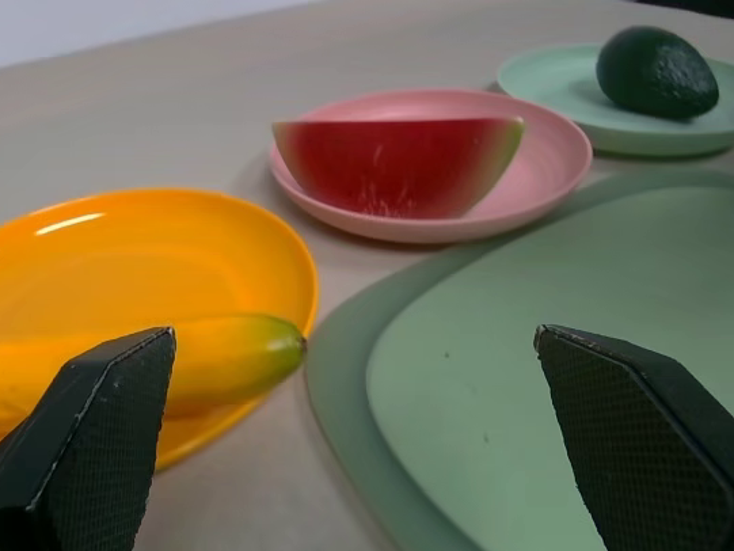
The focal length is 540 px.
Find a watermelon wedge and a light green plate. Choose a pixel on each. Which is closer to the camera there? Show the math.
Watermelon wedge: at (399, 167), depth ≈ 27.9 cm
Light green plate: at (554, 78), depth ≈ 44.3 cm
Depths: 27.9 < 44.3
Closer: watermelon wedge
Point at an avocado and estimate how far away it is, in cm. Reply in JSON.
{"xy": [653, 72], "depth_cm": 37.6}
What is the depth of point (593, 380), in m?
0.084
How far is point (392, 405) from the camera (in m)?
0.199
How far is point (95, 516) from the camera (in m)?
0.067
